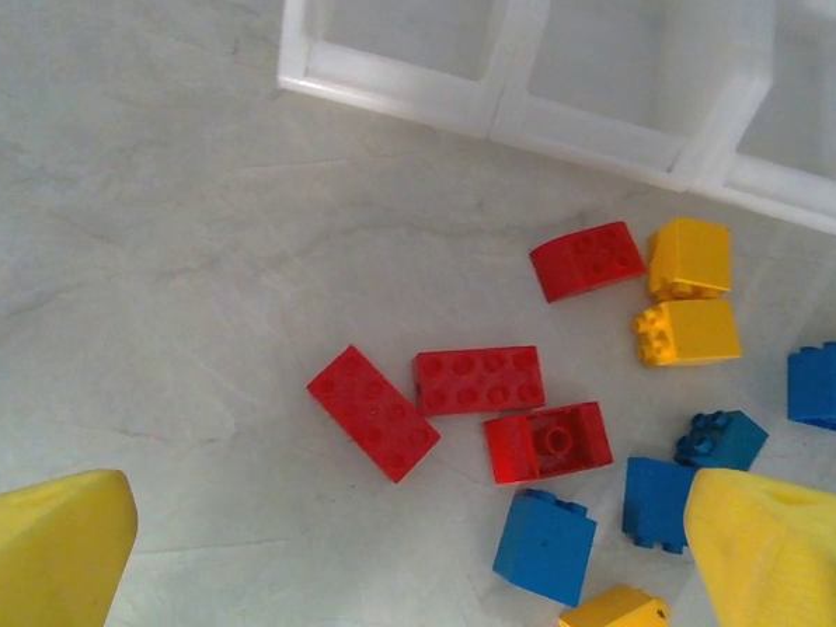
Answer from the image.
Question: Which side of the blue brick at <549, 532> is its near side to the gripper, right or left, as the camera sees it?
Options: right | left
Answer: left

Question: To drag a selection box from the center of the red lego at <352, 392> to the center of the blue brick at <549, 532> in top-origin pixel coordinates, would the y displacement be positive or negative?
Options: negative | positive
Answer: positive

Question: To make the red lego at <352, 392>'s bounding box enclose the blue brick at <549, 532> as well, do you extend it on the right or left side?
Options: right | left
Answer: right

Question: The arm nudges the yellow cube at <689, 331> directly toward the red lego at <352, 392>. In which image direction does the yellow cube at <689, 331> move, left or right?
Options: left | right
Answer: left

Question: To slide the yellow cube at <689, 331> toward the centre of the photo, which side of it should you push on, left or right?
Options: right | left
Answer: right

